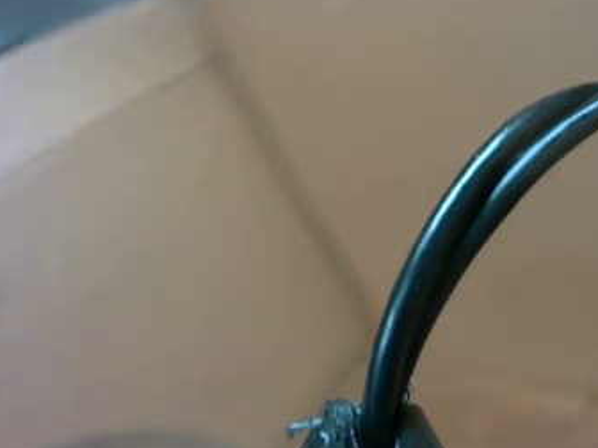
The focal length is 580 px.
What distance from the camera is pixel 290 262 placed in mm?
1076

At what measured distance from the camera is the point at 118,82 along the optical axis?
2.880 ft

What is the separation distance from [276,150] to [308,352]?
0.395 m

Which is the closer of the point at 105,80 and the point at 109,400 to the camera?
the point at 105,80

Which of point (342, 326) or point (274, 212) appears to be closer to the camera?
point (274, 212)

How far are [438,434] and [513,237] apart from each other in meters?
0.390

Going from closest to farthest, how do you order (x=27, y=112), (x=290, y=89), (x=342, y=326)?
1. (x=27, y=112)
2. (x=290, y=89)
3. (x=342, y=326)

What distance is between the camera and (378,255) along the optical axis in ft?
3.321

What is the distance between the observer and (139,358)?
949mm

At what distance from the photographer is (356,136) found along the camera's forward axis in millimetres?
845

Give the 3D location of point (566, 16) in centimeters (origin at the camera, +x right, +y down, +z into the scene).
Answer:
(24.2, -18.9, 49.1)

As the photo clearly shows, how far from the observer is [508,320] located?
846 mm

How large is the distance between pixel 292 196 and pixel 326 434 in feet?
3.203

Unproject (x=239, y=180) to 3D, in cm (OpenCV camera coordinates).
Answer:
(-9.5, -7.4, 99.8)

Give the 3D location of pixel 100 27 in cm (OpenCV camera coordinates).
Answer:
(-27.3, -27.7, 85.8)

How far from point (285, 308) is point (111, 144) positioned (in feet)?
1.367

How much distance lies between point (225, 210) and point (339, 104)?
0.932 feet

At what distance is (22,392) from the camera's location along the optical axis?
0.869 metres

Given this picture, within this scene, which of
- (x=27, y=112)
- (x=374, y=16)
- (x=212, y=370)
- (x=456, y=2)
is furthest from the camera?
(x=212, y=370)

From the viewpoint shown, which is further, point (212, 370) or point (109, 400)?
point (212, 370)

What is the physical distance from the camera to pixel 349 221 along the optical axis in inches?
39.83

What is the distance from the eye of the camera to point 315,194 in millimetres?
1041

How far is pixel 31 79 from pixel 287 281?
1.690 feet
